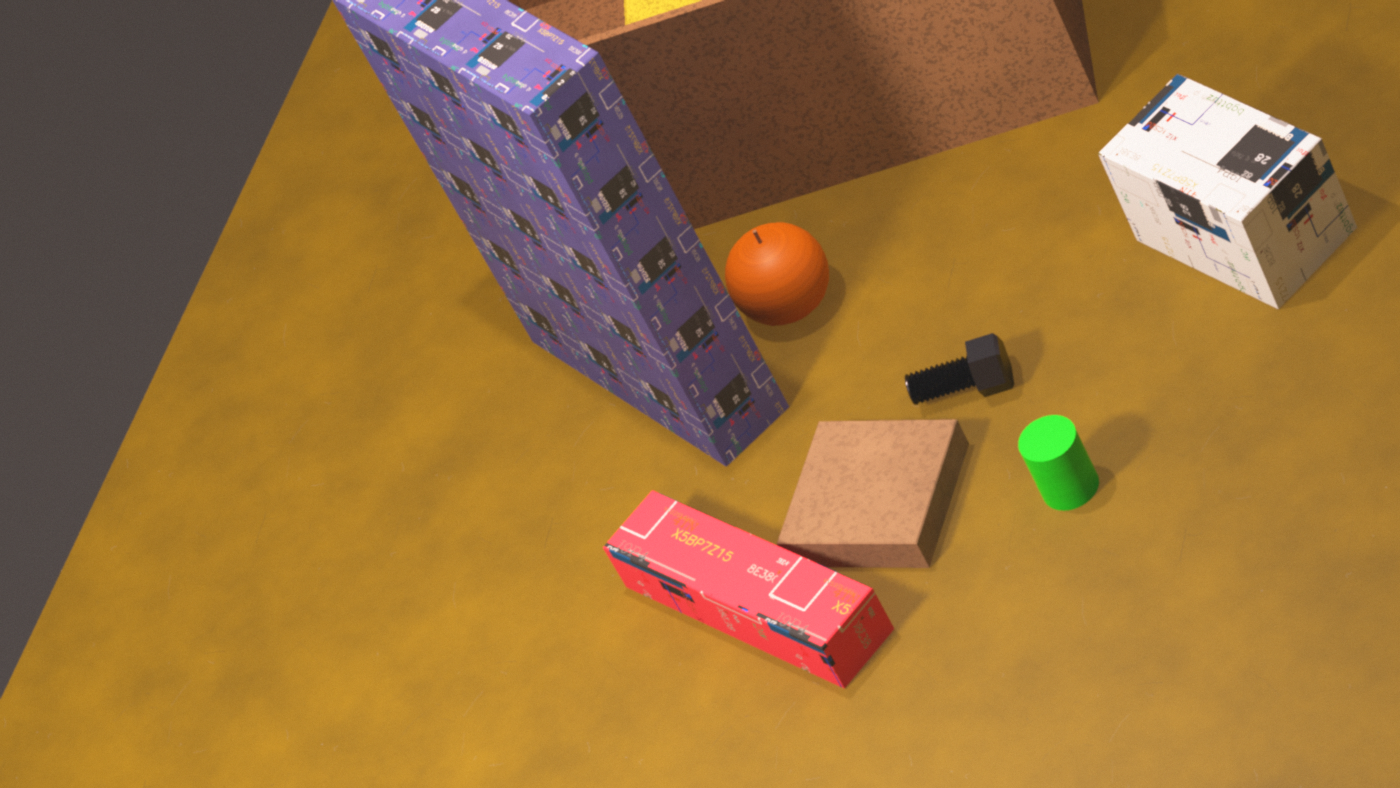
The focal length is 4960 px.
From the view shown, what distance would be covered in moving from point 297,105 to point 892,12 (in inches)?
20.45

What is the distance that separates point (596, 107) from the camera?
9.105 ft

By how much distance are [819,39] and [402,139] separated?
38.3 centimetres

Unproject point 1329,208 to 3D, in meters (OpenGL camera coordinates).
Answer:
(0.365, 0.107, -2.872)

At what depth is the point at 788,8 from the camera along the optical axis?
2978mm

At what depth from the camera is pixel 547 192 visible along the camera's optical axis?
2828mm

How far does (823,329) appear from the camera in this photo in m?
3.004

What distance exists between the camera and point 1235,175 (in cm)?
284.8

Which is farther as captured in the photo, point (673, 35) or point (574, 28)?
point (574, 28)

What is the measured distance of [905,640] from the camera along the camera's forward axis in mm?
2814

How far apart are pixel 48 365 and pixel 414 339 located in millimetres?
1277

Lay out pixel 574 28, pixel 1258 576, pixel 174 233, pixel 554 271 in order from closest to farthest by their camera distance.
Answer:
1. pixel 1258 576
2. pixel 554 271
3. pixel 574 28
4. pixel 174 233

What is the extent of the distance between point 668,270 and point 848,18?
227 mm

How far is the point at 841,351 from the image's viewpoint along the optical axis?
9.797 ft

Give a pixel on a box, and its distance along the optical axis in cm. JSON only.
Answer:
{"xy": [1228, 190], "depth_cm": 284.3}

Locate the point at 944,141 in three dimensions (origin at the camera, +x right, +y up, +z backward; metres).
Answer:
(0.151, 0.156, -3.063)

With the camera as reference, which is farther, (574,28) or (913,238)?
(574,28)

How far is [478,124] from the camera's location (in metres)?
2.836
